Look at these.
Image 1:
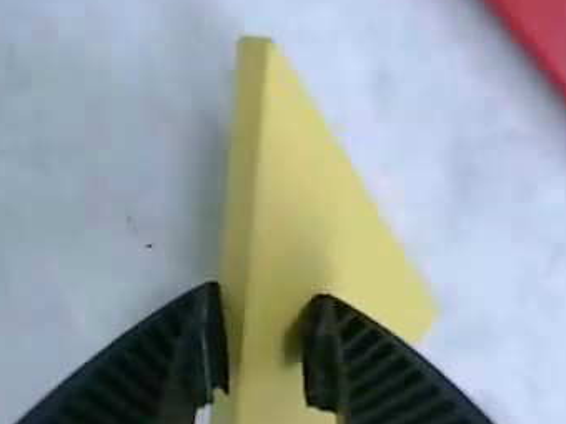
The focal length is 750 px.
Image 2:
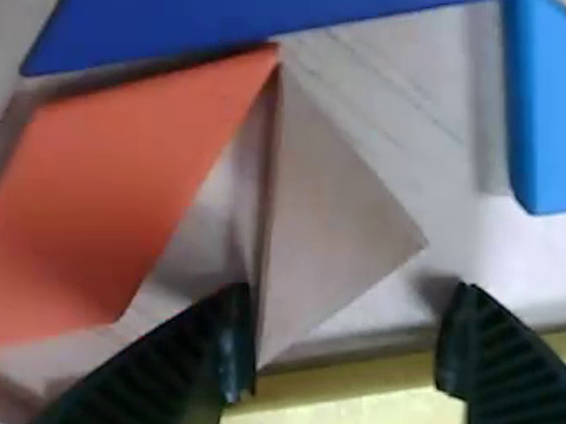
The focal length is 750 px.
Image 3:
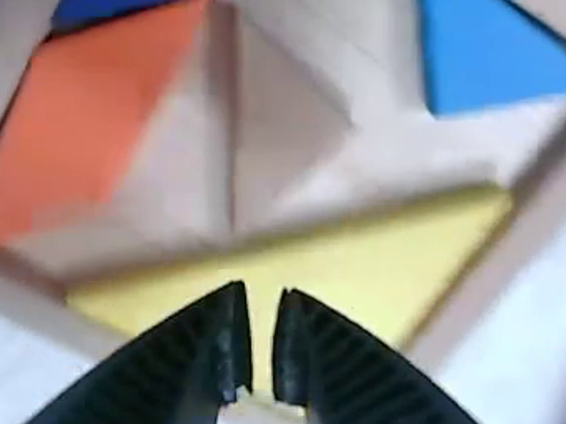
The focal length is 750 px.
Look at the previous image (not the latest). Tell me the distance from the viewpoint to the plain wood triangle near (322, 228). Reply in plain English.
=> The plain wood triangle near (322, 228) sits about 11.8 centimeters away.
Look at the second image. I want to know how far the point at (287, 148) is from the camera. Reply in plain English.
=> Roughly 11.3 centimeters from the viewpoint.
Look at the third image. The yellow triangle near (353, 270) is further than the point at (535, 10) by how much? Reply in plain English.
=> Around 2.3 centimeters, I think.
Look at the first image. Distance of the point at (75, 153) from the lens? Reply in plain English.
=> Close to 13.7 centimeters.
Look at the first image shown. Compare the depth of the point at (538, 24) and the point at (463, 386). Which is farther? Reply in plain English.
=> My answer is the point at (463, 386).
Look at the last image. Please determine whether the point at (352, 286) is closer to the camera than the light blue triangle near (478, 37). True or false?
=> false
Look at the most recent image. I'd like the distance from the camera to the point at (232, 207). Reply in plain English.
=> That's 16.6 centimeters.
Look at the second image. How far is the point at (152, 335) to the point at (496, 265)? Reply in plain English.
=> Roughly 5.8 centimeters.
